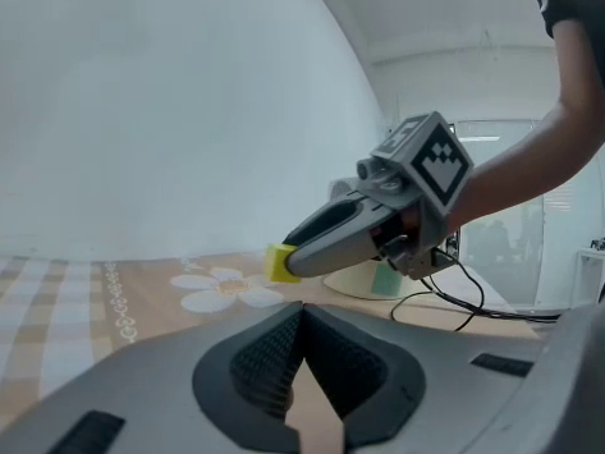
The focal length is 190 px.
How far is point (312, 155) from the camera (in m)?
0.881
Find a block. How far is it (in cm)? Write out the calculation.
Pixel: (279, 261)
Opposite edges: (282, 244), (282, 283)
Span in pixels = 283 - 244 = 39 px
Real span: about 3.5 cm
Depth = focal length * real span / span in pixels = 190 * 3.5 / 39 = 17.1 cm
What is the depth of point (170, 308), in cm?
17.9
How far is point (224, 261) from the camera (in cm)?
41.4
